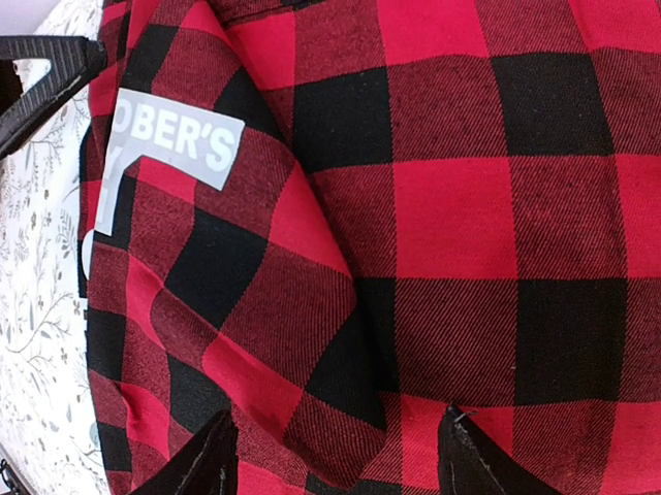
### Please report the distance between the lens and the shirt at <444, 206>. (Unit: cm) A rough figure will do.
11 cm

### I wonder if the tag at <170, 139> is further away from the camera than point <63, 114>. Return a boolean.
False

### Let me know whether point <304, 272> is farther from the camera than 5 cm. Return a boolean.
True

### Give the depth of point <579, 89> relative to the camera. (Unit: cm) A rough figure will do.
9 cm

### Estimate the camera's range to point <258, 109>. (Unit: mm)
121 mm

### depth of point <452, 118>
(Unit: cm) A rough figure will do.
11 cm

